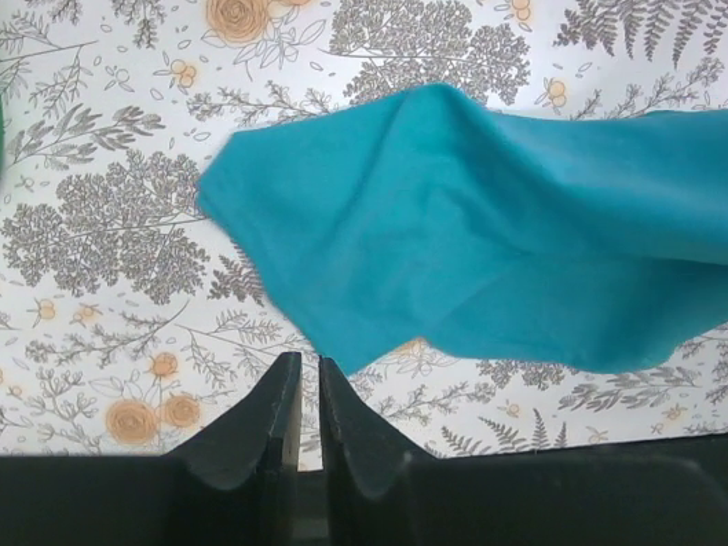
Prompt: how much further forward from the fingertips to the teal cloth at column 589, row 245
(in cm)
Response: 17.6

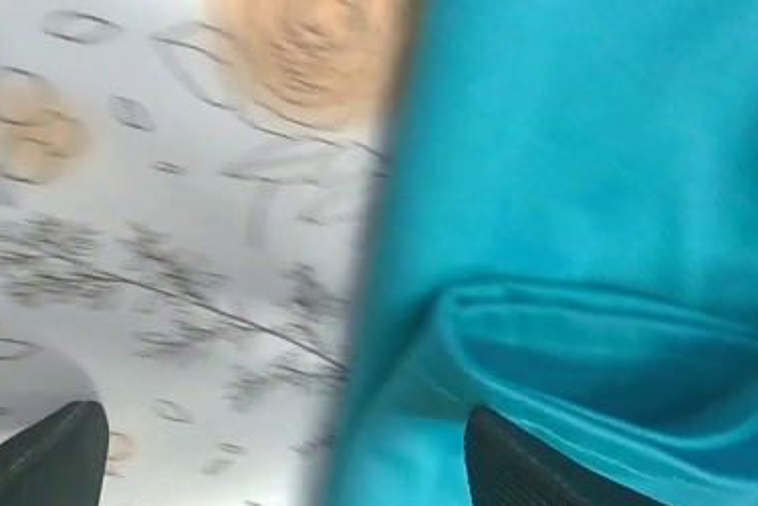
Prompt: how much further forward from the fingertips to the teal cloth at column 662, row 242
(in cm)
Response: 4.0

